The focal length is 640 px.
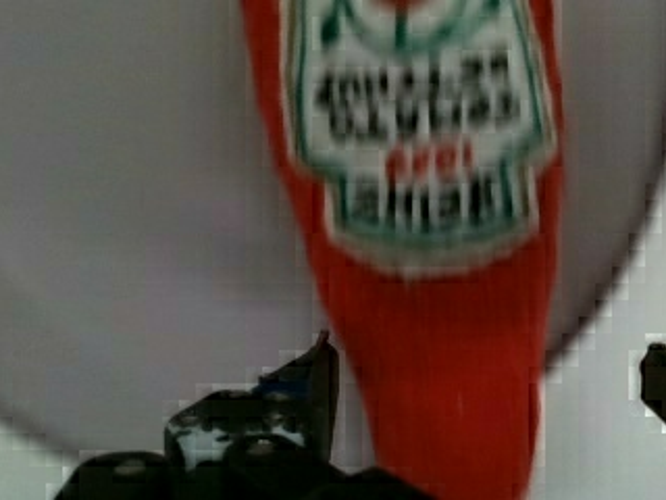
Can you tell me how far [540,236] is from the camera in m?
0.174

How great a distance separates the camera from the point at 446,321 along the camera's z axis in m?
0.173

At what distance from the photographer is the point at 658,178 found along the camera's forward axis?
189mm

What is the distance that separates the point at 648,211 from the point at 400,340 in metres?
0.086

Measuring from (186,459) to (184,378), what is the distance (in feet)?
0.289

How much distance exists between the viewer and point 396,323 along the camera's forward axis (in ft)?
0.573

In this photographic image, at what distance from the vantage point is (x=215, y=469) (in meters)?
0.104

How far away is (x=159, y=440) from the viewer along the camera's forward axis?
0.188 meters

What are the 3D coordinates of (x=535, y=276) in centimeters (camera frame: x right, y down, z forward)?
(5.6, 0.7, 17.4)

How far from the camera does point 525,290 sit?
6.85 inches

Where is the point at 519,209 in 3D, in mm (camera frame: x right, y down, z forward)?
(51, -11, 172)

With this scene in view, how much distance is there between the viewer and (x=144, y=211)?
0.196m

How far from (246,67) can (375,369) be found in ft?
0.323

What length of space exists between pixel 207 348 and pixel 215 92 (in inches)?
3.04

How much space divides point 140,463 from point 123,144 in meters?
0.124

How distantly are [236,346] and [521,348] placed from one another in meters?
0.082

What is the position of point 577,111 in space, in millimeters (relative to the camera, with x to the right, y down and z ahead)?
(74, -42, 191)

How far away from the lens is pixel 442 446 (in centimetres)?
17.2
